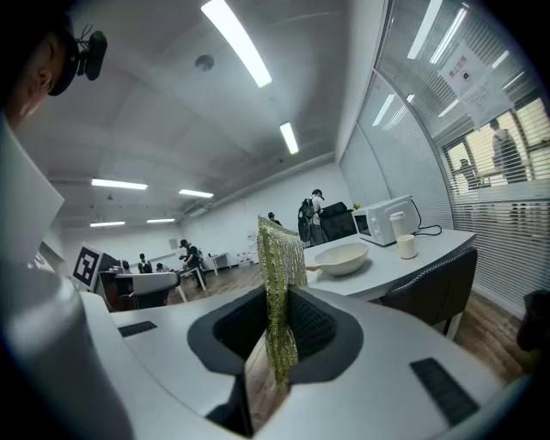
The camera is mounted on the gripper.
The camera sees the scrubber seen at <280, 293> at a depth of 0.09 m.
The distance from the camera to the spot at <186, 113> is 1.80 m.
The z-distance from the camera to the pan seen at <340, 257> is 0.78 m.
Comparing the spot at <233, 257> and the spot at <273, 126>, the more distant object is the spot at <233, 257>.
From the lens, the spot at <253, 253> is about 4.90 m away.
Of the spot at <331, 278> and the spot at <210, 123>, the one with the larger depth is the spot at <210, 123>.
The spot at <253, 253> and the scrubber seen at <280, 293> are 5.04 m apart.
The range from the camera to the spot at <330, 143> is 3.75 m.
